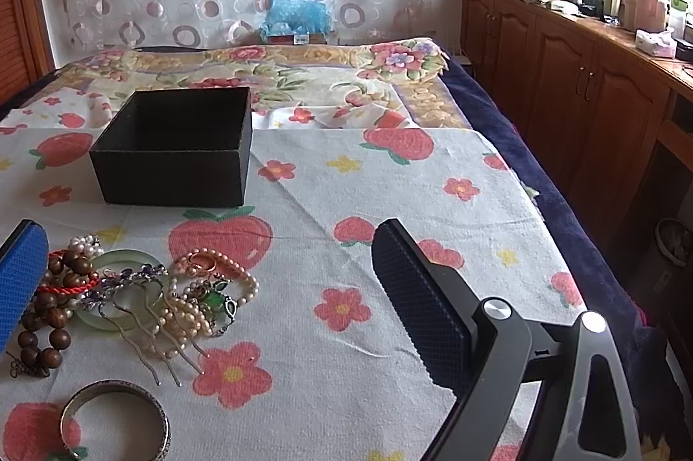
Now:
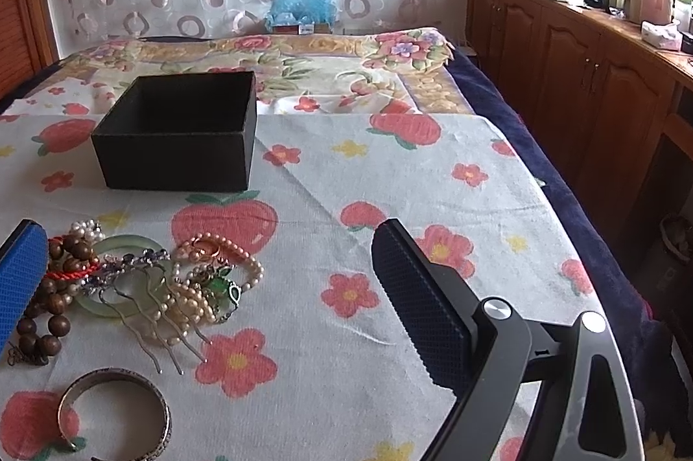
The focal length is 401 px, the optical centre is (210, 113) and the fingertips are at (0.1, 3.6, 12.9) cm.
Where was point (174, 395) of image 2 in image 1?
[172, 406]
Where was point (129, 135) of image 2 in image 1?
[126, 152]
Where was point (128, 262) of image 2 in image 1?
[127, 277]
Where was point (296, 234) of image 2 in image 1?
[290, 250]
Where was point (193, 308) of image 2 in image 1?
[190, 322]
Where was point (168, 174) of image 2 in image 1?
[164, 189]
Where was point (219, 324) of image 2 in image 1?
[215, 338]
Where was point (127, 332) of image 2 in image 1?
[126, 345]
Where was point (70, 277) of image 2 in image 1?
[70, 292]
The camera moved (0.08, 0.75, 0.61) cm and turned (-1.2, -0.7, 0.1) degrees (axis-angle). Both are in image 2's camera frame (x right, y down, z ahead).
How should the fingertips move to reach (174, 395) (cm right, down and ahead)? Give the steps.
In image 1: (172, 406)
Lens distortion: too large to triangulate
Estimated depth ≈ 17.3 cm
Right of the camera ≈ -1.9 cm
Down from the camera ≈ 15.0 cm
From the fingertips = (right, down, depth) - fingertips = (-1.9, 15.0, 17.3) - (0.1, 3.6, 12.9) = (-2.0, 11.4, 4.4) cm
If I closed now, would that point be between the fingertips? no
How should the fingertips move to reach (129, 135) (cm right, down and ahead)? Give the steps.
In image 1: (126, 152)
Lens distortion: small
With the camera's turn undone = (126, 152) rotated by (1.2, 0.7, -0.1) degrees = (131, 144)
Parallax in y = 144 - 135 = 9 px, too small to triangulate
Estimated depth ≈ 31.6 cm
Right of the camera = (x - centre x) × depth / focal length = (129 - 210) × 31.6 / 401 = -6.4 cm
Down from the camera = (y - centre y) × depth / focal length = (135 - 113) × 31.6 / 401 = 1.7 cm
From the fingertips = (right, down, depth) - fingertips = (-6.4, 1.7, 31.6) - (0.1, 3.6, 12.9) = (-6.5, -1.9, 18.7) cm
If I closed now, would that point be between the fingertips? no
